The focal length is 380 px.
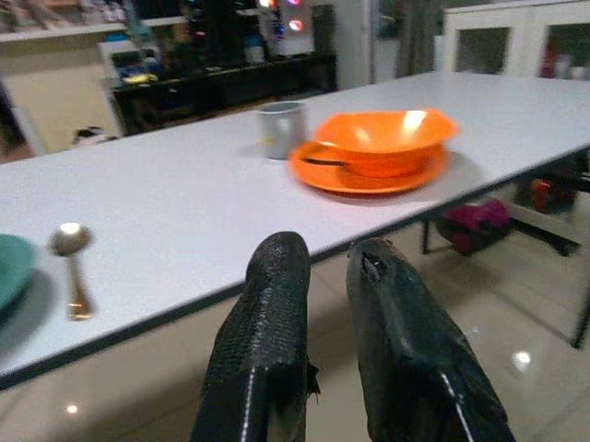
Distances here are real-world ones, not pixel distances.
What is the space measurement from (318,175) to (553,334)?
0.954 meters

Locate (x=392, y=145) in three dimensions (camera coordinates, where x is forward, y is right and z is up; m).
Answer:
(0.543, 0.138, 0.111)

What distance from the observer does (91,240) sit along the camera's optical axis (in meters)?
0.397

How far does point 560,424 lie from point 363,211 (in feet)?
2.652

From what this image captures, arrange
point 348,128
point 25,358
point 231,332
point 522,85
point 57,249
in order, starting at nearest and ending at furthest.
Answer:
point 231,332, point 25,358, point 57,249, point 348,128, point 522,85

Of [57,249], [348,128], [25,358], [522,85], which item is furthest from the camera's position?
[522,85]

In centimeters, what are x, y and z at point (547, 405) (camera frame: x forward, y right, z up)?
(86.8, 58.5, -43.0)

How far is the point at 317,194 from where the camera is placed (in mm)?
461

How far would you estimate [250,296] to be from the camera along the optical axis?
71 millimetres

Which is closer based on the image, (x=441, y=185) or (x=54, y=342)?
(x=54, y=342)

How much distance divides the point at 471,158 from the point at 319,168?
0.208 meters

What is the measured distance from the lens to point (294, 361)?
0.057 metres

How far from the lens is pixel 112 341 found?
293 mm

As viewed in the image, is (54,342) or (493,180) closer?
(54,342)

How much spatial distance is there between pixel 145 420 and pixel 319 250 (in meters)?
0.796

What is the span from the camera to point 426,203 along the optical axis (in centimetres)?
41.7

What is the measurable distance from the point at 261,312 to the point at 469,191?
42.8cm

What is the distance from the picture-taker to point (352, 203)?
1.426ft

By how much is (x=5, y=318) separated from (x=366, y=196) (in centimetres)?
36.7

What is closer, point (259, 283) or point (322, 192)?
point (259, 283)

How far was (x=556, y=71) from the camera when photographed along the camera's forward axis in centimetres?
121.4

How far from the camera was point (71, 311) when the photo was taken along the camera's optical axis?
12.02 inches

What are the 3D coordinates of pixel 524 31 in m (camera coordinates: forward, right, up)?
(1.244, 0.765, 0.642)
